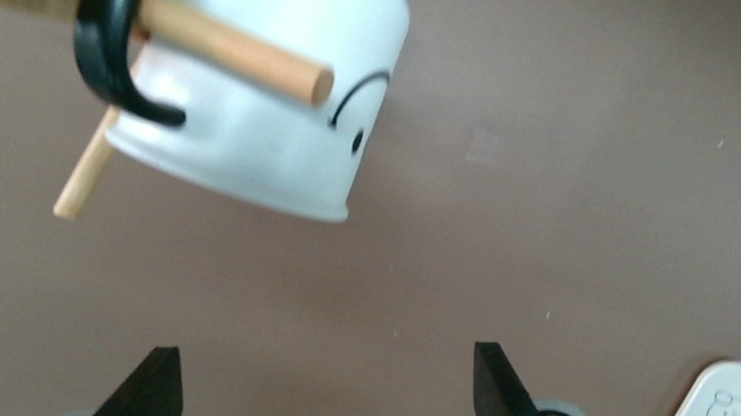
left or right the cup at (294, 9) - Left.
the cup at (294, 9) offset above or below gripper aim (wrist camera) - 11.1 cm up.
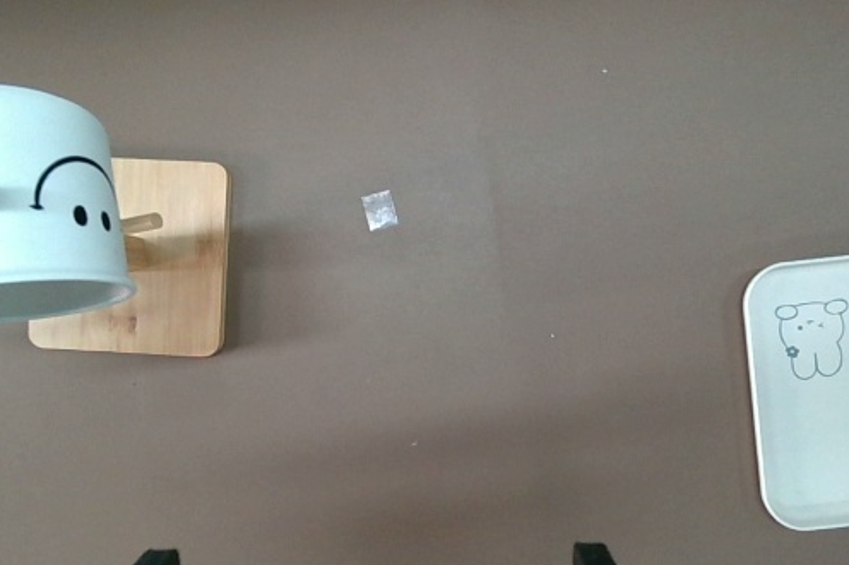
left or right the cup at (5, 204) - Left.
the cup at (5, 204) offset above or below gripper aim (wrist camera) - 9.6 cm up.
